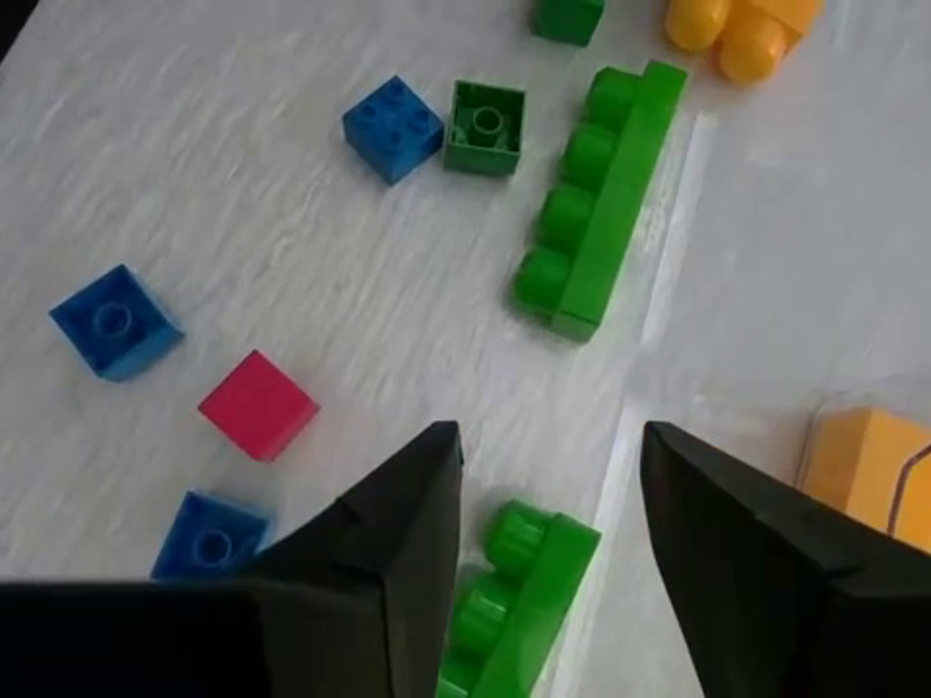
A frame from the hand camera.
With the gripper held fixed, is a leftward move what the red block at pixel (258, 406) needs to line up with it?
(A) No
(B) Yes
A
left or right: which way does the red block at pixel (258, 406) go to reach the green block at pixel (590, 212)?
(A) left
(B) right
B
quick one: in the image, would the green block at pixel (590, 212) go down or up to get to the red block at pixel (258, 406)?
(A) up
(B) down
B
